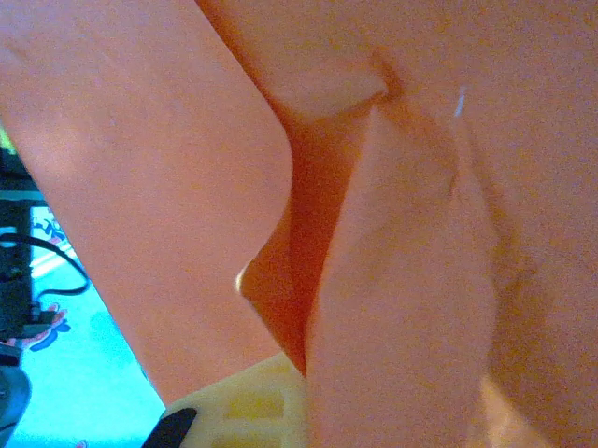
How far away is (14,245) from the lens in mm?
268

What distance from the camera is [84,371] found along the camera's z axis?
2.239 ft

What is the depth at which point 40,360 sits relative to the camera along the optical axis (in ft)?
2.229

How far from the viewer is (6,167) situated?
10.14 inches

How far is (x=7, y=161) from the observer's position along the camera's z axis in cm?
25.7

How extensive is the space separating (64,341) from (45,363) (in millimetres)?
48

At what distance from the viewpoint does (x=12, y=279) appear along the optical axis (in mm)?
269

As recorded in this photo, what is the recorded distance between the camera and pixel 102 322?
74.1 centimetres

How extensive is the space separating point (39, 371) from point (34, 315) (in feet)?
1.660

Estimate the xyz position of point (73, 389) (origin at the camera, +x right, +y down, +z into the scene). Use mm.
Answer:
(-421, 304, 663)

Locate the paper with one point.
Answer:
(420, 233)

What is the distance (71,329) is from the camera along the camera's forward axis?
72.2 centimetres

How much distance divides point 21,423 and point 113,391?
0.472ft

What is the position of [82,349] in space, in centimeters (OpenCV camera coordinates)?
(-42.8, 24.5, 70.4)
